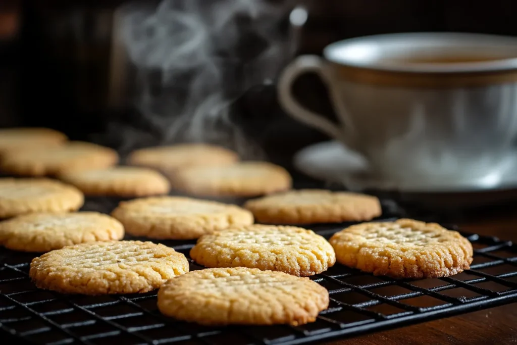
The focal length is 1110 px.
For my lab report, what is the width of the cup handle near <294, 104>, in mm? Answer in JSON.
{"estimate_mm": 29}

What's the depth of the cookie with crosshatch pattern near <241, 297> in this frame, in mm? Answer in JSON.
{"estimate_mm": 390}

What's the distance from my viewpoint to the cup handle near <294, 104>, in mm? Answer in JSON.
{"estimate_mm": 627}

